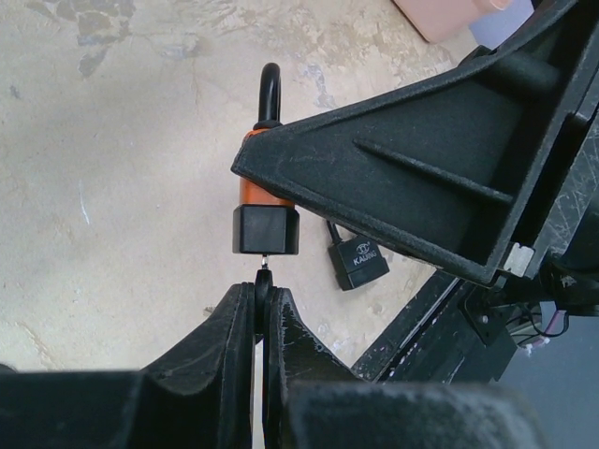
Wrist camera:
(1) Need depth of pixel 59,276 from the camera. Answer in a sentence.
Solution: Pixel 59,276 sits 11.6 inches from the camera.
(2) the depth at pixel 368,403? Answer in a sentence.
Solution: The distance from the camera to pixel 368,403 is 1.3 inches.
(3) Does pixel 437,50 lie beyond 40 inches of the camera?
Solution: no
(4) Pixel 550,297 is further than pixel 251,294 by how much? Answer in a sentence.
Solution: From the camera, pixel 550,297 is more distant than pixel 251,294 by 15.0 inches.
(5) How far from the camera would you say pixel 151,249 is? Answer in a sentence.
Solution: The distance between the lens and pixel 151,249 is 13.2 inches.
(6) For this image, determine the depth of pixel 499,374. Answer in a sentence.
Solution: Looking through the camera, pixel 499,374 is about 20.5 inches away.
